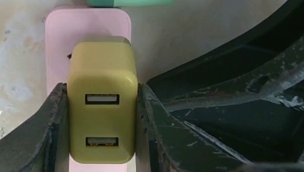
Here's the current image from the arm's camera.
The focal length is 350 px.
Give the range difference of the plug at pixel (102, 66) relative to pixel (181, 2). That's about -7.8 centimetres.
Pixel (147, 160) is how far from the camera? I'd say 9.4 centimetres.
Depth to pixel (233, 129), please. Depth: 15.9 centimetres.
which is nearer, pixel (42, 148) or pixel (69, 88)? Pixel (42, 148) is nearer.
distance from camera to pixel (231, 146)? That's 16.2 centimetres.
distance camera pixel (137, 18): The depth is 20.1 centimetres.
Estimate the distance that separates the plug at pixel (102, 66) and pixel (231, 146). roughly 7.2 centimetres
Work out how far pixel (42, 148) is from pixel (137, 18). About 13.3 centimetres, straight-line.
